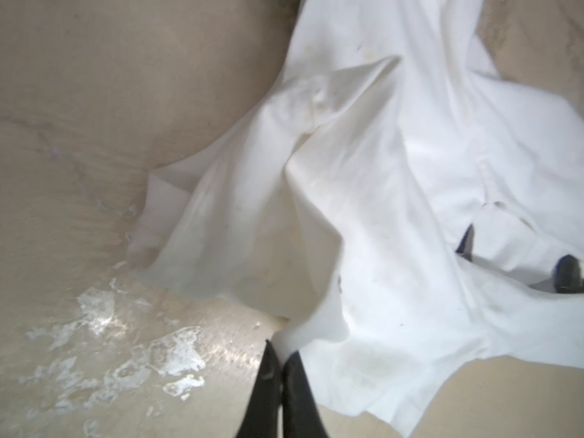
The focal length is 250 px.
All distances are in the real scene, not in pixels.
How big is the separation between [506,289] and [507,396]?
0.414 feet

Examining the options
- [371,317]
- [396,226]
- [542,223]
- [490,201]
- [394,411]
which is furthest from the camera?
[542,223]

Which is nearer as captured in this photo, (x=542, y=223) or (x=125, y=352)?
(x=125, y=352)

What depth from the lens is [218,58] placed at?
0.133 metres

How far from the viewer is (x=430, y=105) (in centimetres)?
15.7

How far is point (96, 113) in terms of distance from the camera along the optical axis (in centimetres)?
11.4

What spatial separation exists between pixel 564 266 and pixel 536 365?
0.097 meters

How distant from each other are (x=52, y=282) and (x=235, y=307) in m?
0.089

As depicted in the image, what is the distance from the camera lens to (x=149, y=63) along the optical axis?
0.121 m

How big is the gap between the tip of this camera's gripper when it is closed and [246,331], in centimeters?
5.7

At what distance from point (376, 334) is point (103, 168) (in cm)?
16.9

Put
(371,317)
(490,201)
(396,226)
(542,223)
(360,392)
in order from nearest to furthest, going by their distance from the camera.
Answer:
(396,226) < (371,317) < (360,392) < (490,201) < (542,223)

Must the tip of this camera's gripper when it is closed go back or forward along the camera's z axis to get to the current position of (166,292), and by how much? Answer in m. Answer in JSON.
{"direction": "forward", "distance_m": 0.034}

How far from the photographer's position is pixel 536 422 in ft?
0.865

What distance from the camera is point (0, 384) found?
106 mm

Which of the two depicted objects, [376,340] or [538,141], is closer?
[376,340]

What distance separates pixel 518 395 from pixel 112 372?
343 millimetres

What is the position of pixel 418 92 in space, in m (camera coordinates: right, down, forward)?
(0.075, -0.071, 0.149)

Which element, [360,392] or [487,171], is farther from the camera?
[487,171]

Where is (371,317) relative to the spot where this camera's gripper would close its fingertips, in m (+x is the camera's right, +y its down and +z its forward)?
(0.049, 0.003, 0.044)

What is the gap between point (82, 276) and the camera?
0.377 ft

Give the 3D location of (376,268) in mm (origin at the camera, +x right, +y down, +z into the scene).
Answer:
(42, 23, 126)

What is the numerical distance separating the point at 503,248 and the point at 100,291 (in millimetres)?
300

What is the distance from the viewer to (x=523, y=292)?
0.646ft

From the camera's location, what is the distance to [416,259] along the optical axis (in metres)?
0.127

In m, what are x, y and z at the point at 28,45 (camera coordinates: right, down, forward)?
(-0.120, -0.074, 0.103)

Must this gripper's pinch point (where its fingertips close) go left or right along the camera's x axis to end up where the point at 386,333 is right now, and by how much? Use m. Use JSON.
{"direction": "right", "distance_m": 0.060}
